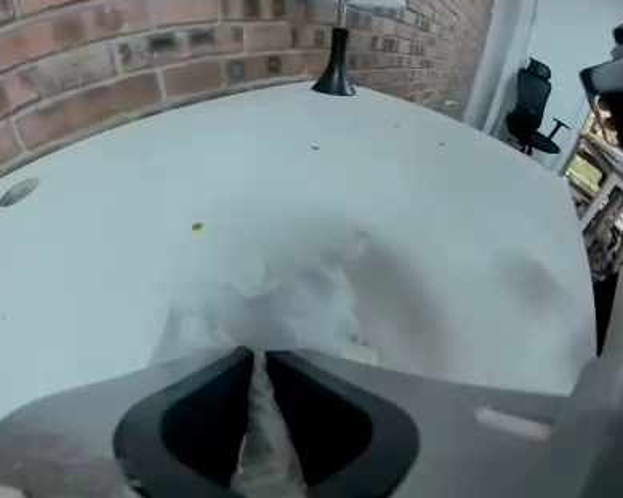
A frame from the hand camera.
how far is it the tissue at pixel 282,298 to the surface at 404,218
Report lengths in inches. Approx. 5.1 in.
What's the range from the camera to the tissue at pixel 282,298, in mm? Approx. 138 mm.
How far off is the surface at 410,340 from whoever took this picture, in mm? Approx. 137 mm.
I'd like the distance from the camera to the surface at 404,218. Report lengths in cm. Approx. 20.6 cm.
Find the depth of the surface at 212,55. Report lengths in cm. Approx. 32.8 cm.
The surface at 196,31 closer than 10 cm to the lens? No.
